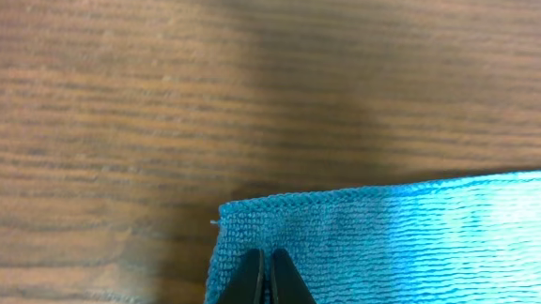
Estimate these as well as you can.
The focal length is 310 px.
(1) Range to the spot at pixel (412, 248)?
Solution: The spot at pixel (412, 248) sits about 4.6 inches away.
(2) Range to the spot at pixel (171, 144)?
Solution: The spot at pixel (171, 144) sits about 4.5 inches away.
(3) Range to the spot at pixel (489, 303)?
Solution: The spot at pixel (489, 303) sits about 4.6 inches away.
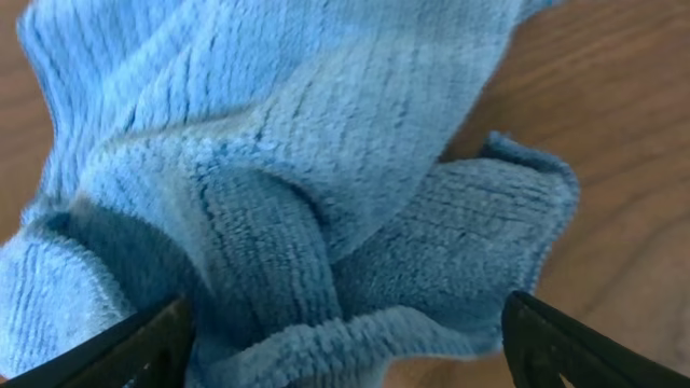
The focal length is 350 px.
(4) Range to the spot at pixel (320, 149)?
Solution: The spot at pixel (320, 149) sits about 4.4 inches away.
(5) Range to the spot at pixel (416, 282)?
Solution: The spot at pixel (416, 282) sits about 5.1 inches away.
(6) Range to the spot at pixel (208, 63)?
Solution: The spot at pixel (208, 63) sits about 5.2 inches away.
